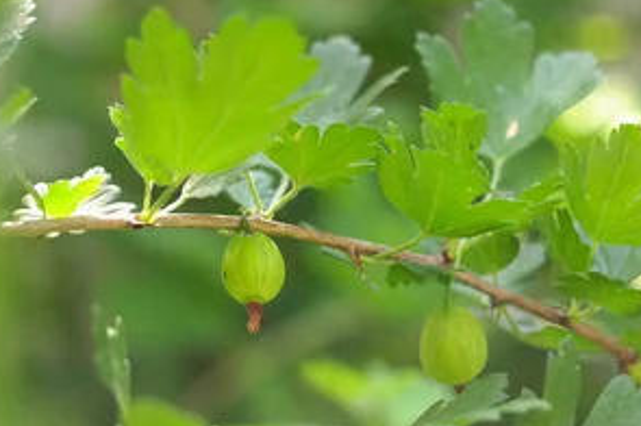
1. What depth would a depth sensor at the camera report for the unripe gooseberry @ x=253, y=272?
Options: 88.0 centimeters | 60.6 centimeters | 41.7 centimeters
41.7 centimeters
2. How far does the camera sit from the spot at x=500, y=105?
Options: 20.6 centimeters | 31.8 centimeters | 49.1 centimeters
49.1 centimeters
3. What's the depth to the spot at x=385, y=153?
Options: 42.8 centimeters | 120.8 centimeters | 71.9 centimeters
42.8 centimeters
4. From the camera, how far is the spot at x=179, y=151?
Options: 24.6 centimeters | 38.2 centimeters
38.2 centimeters
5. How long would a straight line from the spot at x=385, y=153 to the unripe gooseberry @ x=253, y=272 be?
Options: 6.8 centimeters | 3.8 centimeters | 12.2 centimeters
3.8 centimeters
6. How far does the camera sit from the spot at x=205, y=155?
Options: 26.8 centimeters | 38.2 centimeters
38.2 centimeters
